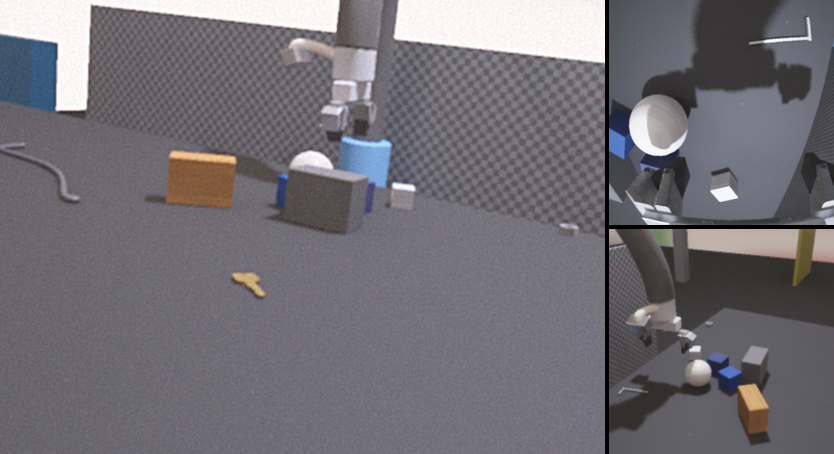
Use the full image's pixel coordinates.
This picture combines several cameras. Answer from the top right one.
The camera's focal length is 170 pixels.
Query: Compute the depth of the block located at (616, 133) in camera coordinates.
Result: About 151 mm
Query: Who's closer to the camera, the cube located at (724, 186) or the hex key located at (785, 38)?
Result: The hex key
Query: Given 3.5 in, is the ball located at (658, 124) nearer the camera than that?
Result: Nope
